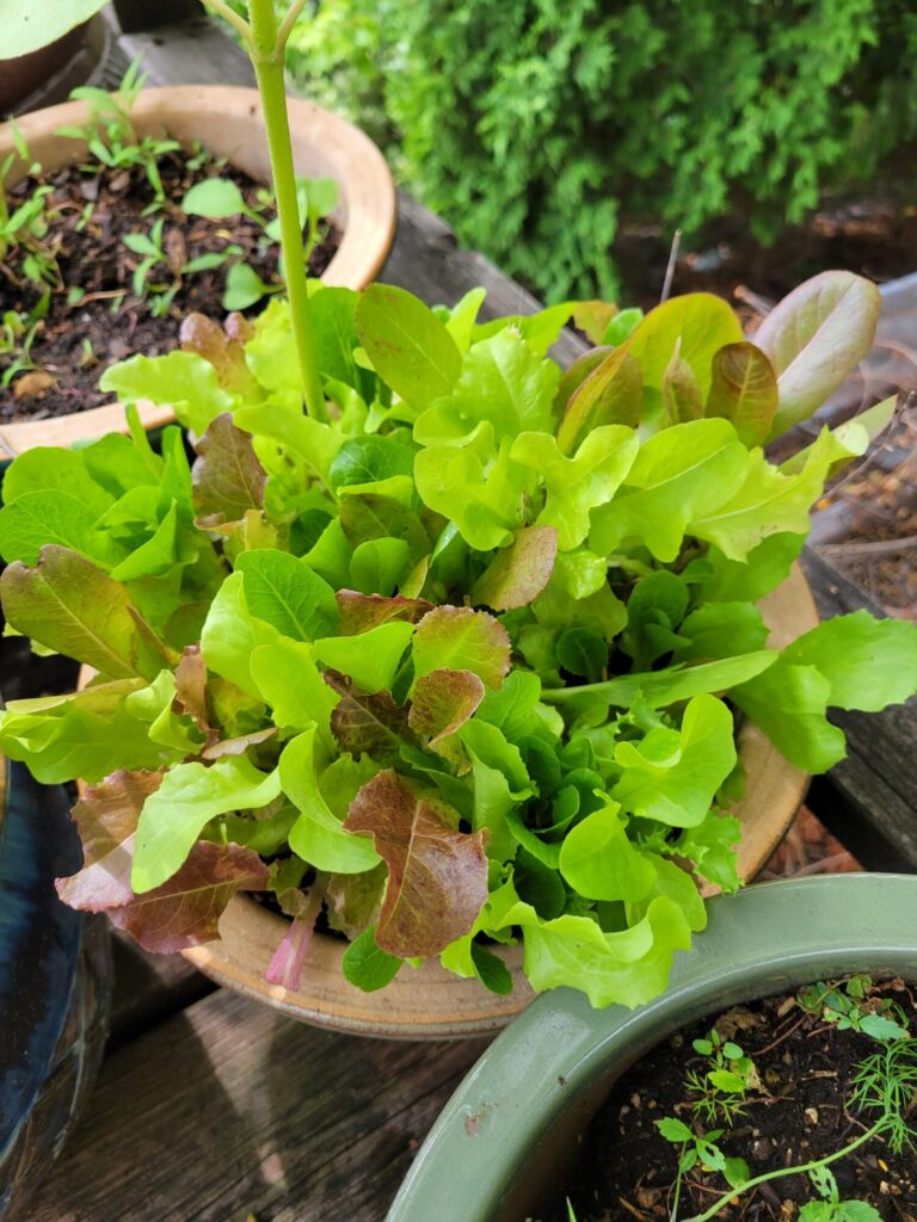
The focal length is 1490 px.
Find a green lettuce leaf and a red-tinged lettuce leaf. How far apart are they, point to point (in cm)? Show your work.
Green lettuce leaf: at (194, 813), depth ≈ 65.1 cm
Red-tinged lettuce leaf: at (419, 866), depth ≈ 64.6 cm
Gap in the image plane ≈ 10.2 cm
Depth gap = 65.1 - 64.6 = 0.5 cm
Total distance = √(gap in the image plane² + depth gap²) = √(10.2² + 0.5²) = 10.2 cm
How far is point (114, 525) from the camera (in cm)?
74.4
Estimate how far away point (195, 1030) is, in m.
0.865
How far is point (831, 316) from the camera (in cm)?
78.0
